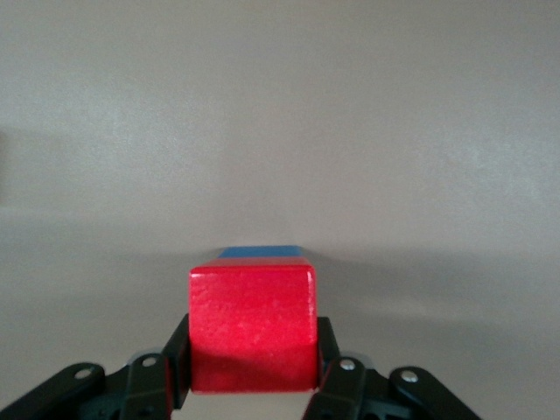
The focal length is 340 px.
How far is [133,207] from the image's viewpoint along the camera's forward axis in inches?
9.15

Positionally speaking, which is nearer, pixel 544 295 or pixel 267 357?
pixel 267 357

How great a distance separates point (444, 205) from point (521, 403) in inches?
5.96

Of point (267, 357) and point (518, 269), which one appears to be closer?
point (267, 357)

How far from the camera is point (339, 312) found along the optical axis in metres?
0.23

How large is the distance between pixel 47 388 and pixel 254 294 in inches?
2.79

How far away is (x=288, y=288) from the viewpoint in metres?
0.13

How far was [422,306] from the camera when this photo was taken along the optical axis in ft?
0.77

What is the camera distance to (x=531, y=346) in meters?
0.23

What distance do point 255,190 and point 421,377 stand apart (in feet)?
0.51

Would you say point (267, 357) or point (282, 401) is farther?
point (282, 401)

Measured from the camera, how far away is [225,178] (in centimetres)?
23.1

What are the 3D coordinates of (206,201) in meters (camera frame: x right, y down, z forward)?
(-0.052, -0.007, 0.232)

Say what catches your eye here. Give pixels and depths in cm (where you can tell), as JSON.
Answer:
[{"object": "red block", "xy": [254, 325], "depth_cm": 13.3}, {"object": "blue cube", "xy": [262, 252]}]

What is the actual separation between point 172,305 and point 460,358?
0.673 feet

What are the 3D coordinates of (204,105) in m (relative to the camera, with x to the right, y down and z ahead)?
(-0.053, -0.072, 0.229)

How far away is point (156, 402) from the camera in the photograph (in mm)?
90

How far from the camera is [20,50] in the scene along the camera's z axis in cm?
22.8
